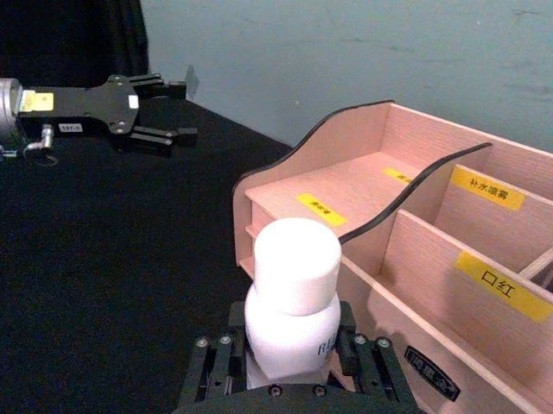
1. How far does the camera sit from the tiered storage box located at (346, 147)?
33.9 centimeters
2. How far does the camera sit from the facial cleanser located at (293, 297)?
12.2 centimeters
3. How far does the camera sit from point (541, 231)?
21.6 centimeters
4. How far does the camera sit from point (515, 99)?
32.6 centimeters
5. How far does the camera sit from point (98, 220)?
38.8 centimeters
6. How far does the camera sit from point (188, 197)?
44.1 centimeters
